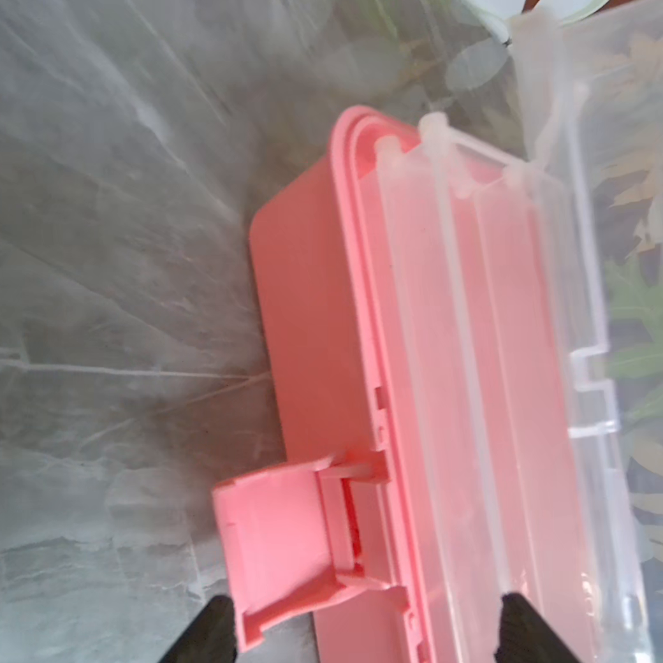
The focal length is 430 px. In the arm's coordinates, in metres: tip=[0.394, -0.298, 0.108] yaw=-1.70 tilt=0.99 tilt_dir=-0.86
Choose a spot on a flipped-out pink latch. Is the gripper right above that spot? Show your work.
Flipped-out pink latch: at (281, 530)
Where the gripper would land: (180, 566)
Error right in the picture ~ 0.016 m
Error up in the picture ~ 0.013 m
Picture right, in the arm's axes = (cos(yaw), sin(yaw)) = (cos(-1.70), sin(-1.70)) = (-0.129, -0.992)
Picture up, in the arm's axes = (-sin(yaw), cos(yaw)) = (0.992, -0.129)
Move = error right * picture right + error up * picture up = 0.016 * (-0.129, -0.992) + 0.013 * (0.992, -0.129) = (0.011, -0.018) m
New position = tip + move = (0.394, -0.298) + (0.011, -0.018) = (0.405, -0.316) m
Length of the move = sqrt(0.011**2 + (-0.018)**2) = 0.021 m
Lined up (within 0.02 m)? 0.021 >= 0.02, so no
